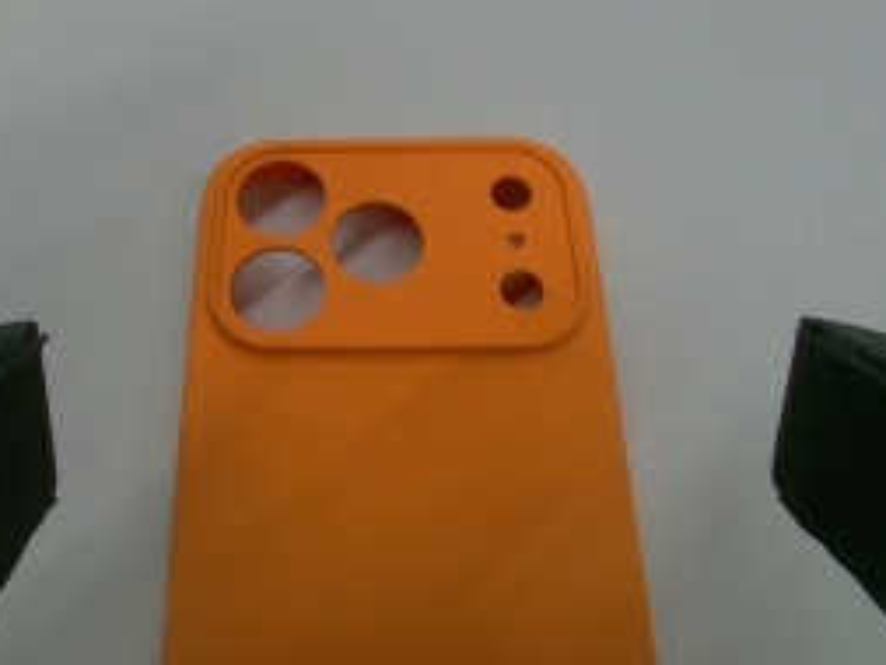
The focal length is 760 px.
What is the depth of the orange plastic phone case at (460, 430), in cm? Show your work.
True size ≈ 7.4 cm
Endpoints: (183, 430), (621, 430)
Size in the image = 621 − 183 = 438 px
Depth = focal length × true size / size in the image = 760 × 7.4 / 438 = 12.8 cm
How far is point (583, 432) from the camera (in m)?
0.128
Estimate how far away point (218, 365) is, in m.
0.135
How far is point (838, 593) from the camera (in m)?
0.128
